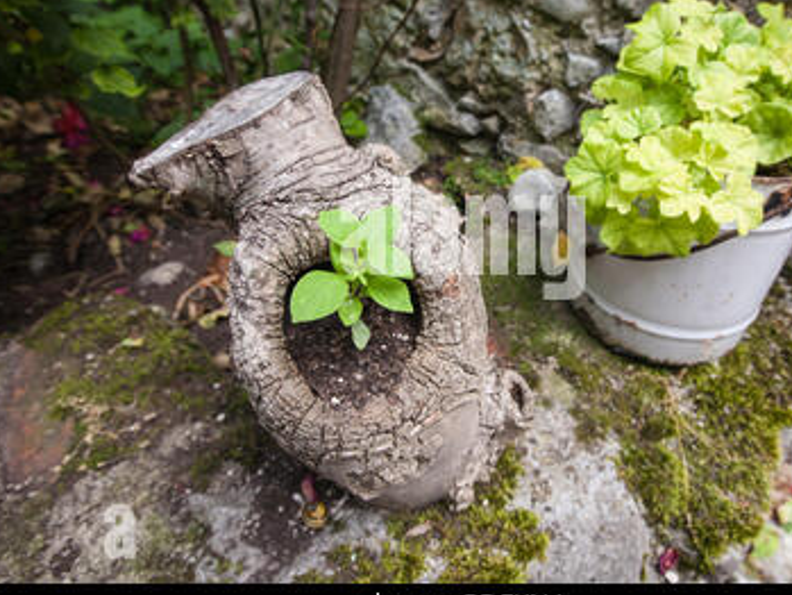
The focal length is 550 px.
Is the wooden log planter or is the white enamel pot the farther one from the camera? Use a full sentence. Comparing how far the wooden log planter and the white enamel pot are from the camera, the farther is the white enamel pot.
how far away is the wooden log planter at pixel 284,241 from the white enamel pot at pixel 697,285
Measure in centimeters. Round it. Use a full sentence. The white enamel pot at pixel 697,285 and the wooden log planter at pixel 284,241 sit about 35 centimeters from each other.
Distance of the green flowering plant at pixel 738,123 from the lens in centimeters? Round it. Use a full sentence. The depth of the green flowering plant at pixel 738,123 is 42 centimeters.
What is the longest dimension of the wooden log planter in centimeters? Round it. Use a full sentence. Tip to tip, the wooden log planter measures about 31 centimeters.
